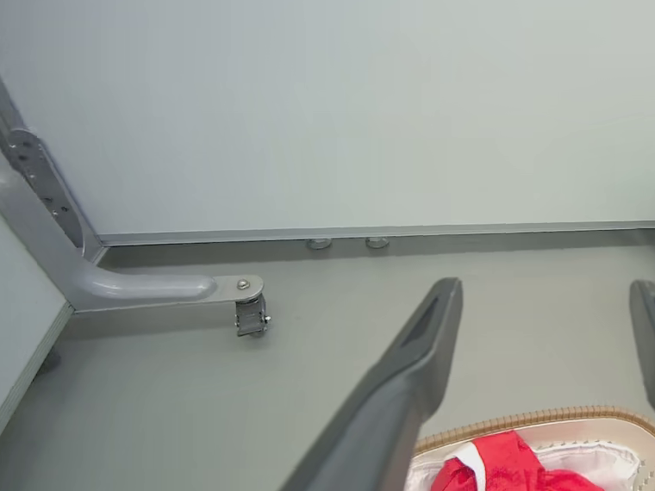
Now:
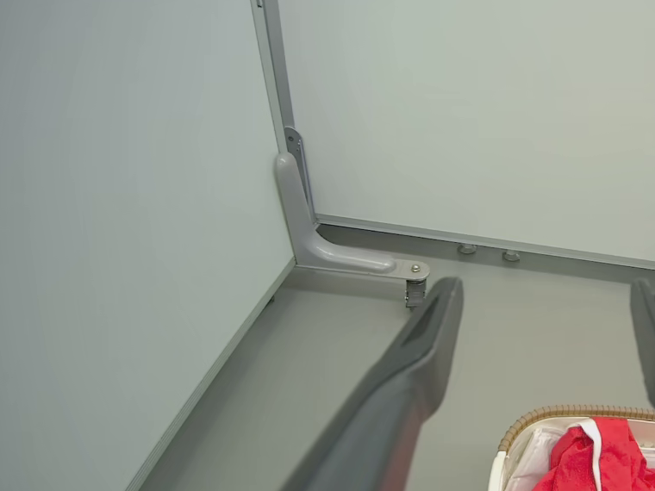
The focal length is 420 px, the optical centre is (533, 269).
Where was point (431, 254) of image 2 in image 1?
[275, 257]
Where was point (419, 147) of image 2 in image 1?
[213, 129]
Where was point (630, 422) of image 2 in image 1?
[522, 431]
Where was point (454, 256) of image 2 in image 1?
[306, 254]
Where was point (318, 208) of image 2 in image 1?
[99, 228]
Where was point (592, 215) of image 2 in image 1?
[457, 183]
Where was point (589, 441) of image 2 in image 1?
[470, 472]
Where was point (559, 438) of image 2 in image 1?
[437, 474]
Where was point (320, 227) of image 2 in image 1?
[109, 252]
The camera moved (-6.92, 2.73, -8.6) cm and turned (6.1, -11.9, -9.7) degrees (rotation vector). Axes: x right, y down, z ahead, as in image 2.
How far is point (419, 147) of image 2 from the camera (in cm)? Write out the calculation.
Same point in image 1: (213, 129)
Lens distortion: too large to triangulate
Depth: about 68.1 cm
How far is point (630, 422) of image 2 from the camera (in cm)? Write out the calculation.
Same point in image 1: (522, 431)
Lens distortion: small
Corrected for the turn = (522, 431) rotated by (-6.1, 11.9, 9.7) degrees = (578, 490)
Disparity in y = 490 - 422 = 68 px
Pixels from centre = 490 - 269 = 221 px
Depth = (focal length * move down - pixels from centre * move ahead) / disparity = (420 * 2.73 - 221 * (-8.6)) / 68 = (1146.6 - (-1900.6)) / 68 = 3047.2 / 68 = 44.8 cm
